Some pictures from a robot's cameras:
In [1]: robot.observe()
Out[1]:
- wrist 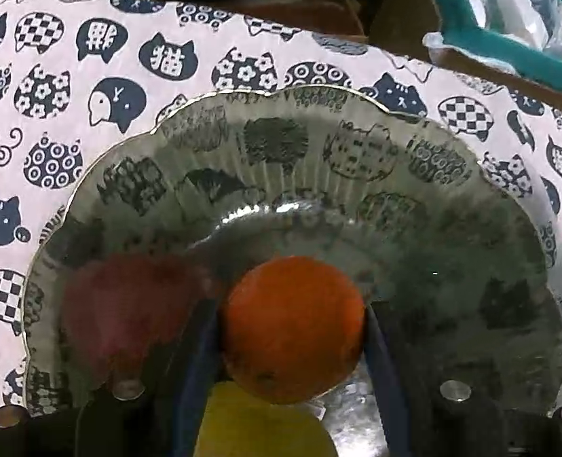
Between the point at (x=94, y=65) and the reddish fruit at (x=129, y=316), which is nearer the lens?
The reddish fruit at (x=129, y=316)
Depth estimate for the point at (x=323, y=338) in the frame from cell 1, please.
10.8 cm
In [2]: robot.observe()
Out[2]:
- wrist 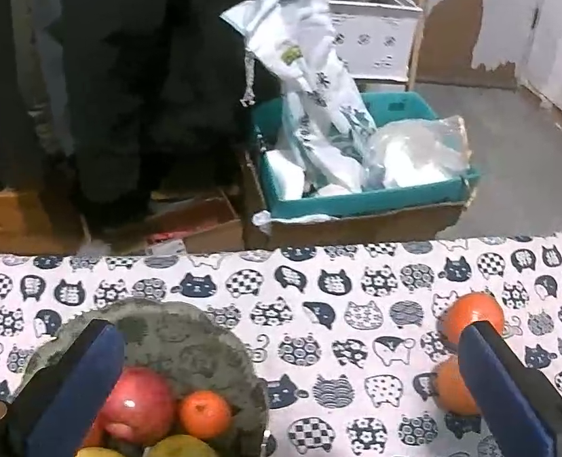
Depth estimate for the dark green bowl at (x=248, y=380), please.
36.5 cm
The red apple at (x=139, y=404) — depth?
29.9 cm
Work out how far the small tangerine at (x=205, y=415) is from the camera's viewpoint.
31.7 cm
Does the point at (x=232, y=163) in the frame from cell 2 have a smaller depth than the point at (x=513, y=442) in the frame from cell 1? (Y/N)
N
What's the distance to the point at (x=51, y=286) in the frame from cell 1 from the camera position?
16.2 cm
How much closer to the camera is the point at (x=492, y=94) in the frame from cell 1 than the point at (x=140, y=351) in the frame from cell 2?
13.9 cm
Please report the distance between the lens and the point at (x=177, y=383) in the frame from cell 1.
8.3 cm
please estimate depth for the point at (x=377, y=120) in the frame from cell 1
23.2 cm
